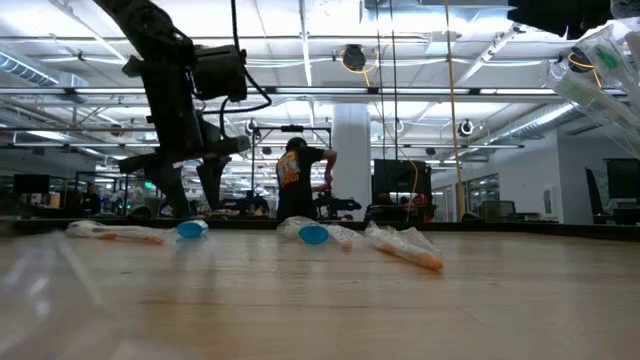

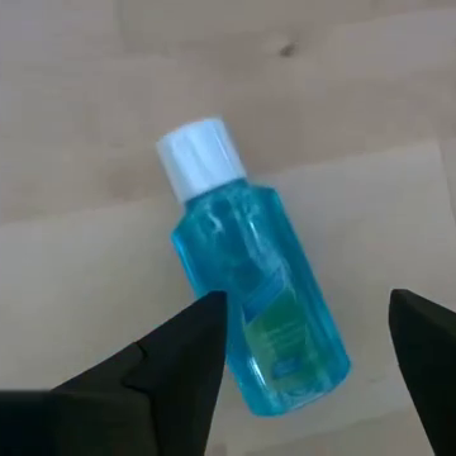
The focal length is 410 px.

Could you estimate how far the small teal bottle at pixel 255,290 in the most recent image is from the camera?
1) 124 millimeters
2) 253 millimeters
1
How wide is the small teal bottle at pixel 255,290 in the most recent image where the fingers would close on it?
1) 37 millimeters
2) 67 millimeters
1
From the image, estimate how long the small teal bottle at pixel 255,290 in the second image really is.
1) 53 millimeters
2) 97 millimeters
2
